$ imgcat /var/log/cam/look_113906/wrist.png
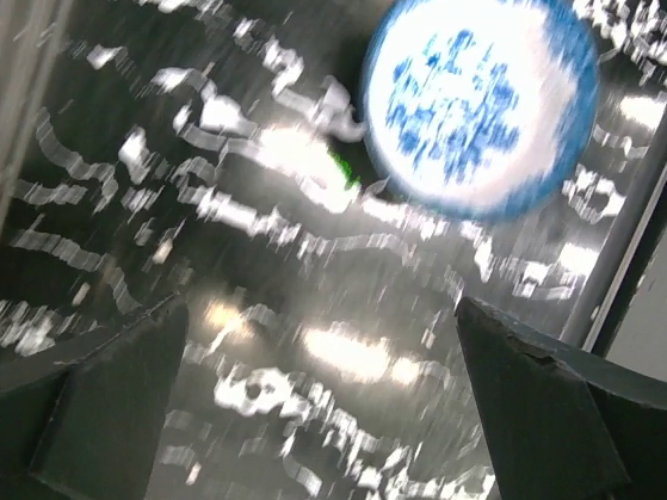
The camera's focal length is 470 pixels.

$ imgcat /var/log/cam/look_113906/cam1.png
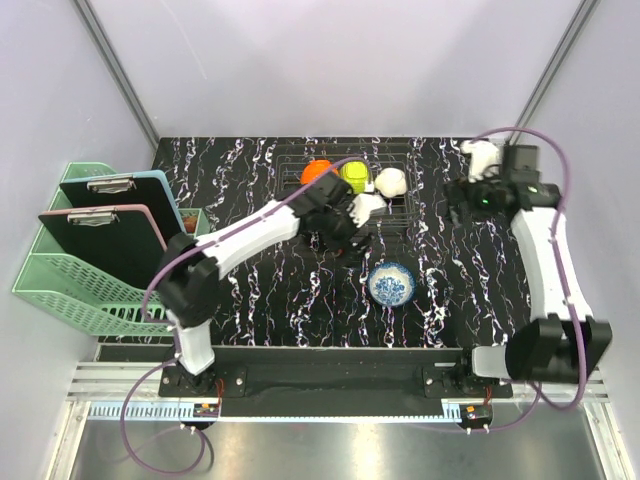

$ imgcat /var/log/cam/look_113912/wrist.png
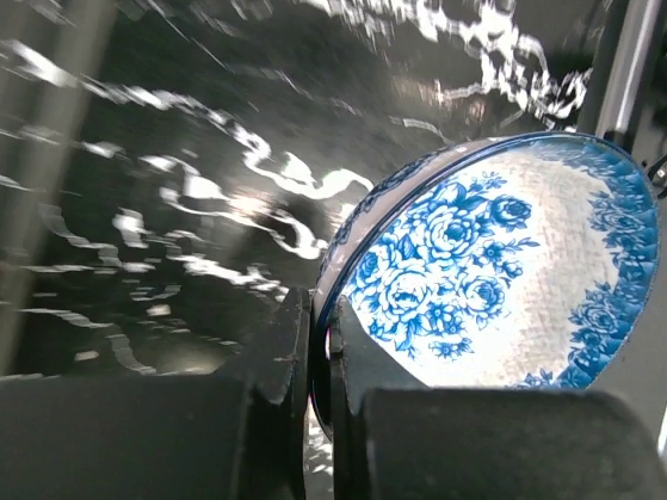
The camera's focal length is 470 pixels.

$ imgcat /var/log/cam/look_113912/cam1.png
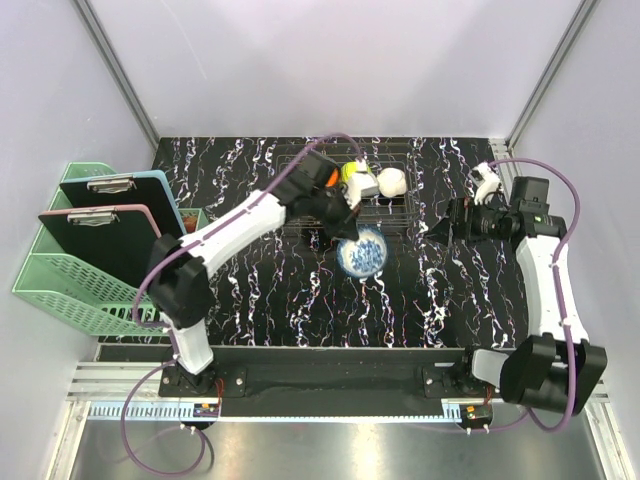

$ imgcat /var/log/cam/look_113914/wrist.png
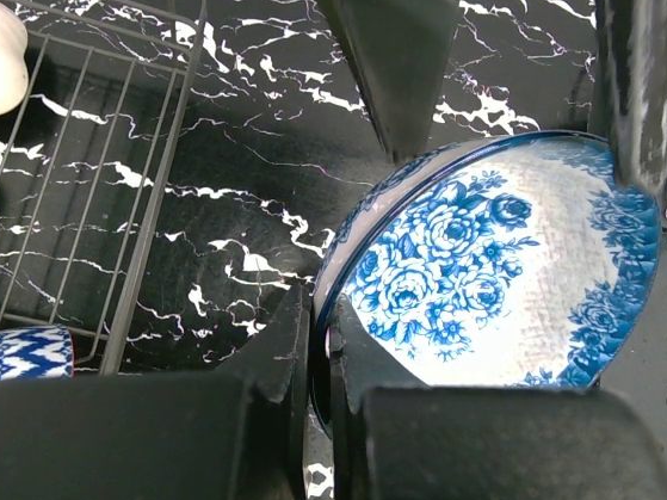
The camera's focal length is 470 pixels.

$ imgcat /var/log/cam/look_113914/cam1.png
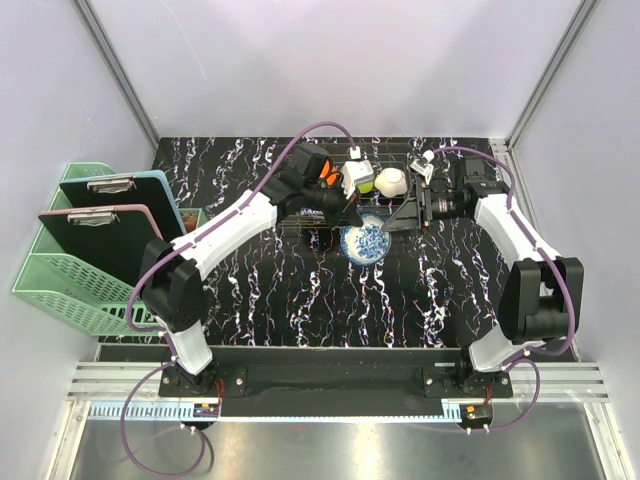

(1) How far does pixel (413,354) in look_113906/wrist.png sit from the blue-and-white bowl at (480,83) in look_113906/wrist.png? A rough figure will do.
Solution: 0.16m
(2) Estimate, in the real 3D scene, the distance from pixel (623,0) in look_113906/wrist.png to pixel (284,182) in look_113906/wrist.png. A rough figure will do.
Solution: Around 0.23m.
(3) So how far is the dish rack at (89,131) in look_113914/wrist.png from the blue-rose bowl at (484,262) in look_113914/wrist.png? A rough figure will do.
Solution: Estimated: 0.31m.
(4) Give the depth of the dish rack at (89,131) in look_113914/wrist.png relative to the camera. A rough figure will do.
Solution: Looks like 0.34m.
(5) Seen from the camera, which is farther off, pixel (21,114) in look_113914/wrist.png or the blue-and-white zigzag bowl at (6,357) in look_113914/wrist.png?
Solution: Probably pixel (21,114) in look_113914/wrist.png.
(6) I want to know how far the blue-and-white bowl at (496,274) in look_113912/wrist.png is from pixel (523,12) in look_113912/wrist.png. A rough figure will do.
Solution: They're about 0.28m apart.
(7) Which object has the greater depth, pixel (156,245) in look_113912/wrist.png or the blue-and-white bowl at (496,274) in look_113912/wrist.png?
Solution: Pixel (156,245) in look_113912/wrist.png is further away.
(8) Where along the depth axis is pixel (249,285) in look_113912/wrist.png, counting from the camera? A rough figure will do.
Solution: The depth is 0.30m.
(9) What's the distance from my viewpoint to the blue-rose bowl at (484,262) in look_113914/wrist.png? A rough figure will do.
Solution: It's about 0.15m away.
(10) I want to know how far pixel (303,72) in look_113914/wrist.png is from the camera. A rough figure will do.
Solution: It's 0.37m away.
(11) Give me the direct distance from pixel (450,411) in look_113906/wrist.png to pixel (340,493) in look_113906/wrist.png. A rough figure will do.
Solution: It's about 0.09m.
